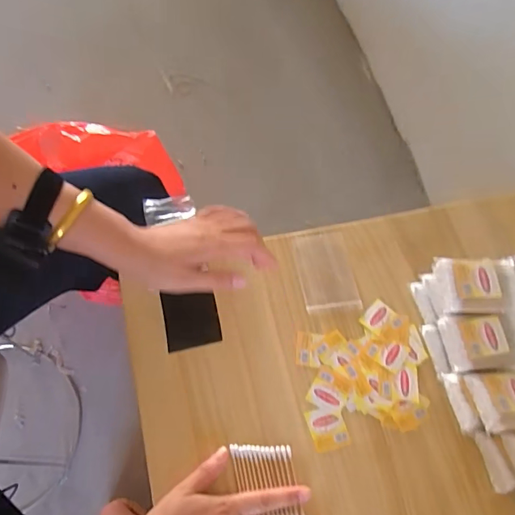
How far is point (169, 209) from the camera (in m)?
0.570
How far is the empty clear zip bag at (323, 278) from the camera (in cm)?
55.7
